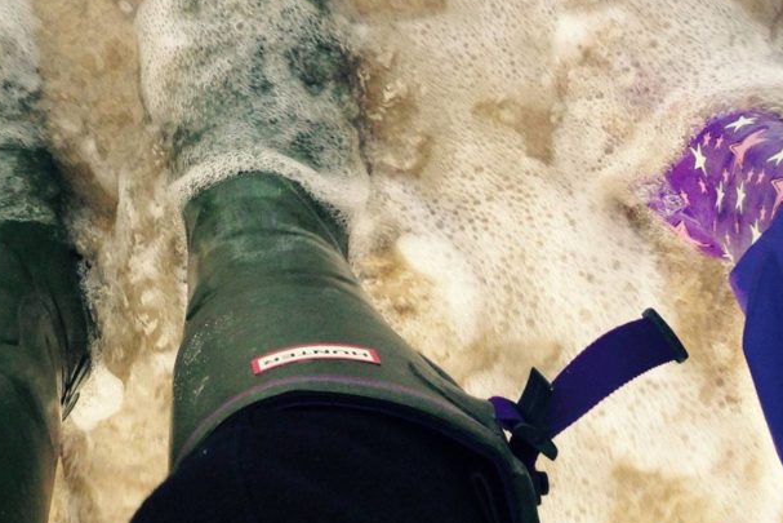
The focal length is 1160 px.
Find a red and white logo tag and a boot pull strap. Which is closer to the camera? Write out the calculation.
Red and white logo tag: at (314, 355), depth: about 37.8 cm
Boot pull strap: at (582, 388), depth: about 44.0 cm
Depths: 37.8 < 44.0
Closer: red and white logo tag
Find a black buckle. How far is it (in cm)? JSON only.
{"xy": [534, 430], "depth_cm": 41.3}
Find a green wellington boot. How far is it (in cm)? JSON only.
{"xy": [288, 211], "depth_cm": 50.0}
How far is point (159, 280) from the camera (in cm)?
57.4
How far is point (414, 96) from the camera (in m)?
0.602
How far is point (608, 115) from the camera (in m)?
0.609
